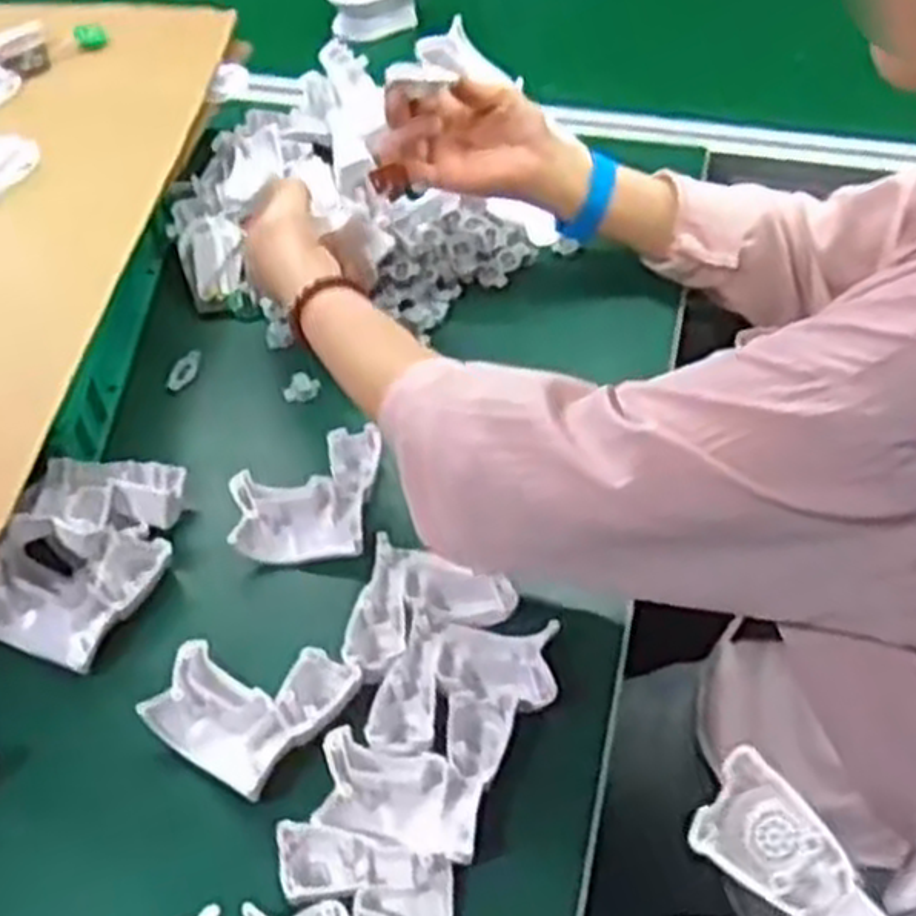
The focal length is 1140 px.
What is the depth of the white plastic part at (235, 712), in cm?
70.6
